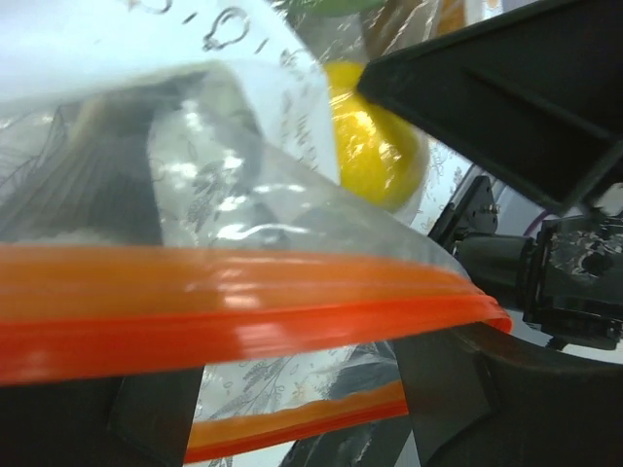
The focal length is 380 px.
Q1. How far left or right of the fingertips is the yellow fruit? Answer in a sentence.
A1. Centering the tool tip on the yellow fruit calls for a sideways translation of 36 millimeters right.

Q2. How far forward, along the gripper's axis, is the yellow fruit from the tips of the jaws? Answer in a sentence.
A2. Along where the gripper points, the separation between its tips and the yellow fruit is 51 millimeters.

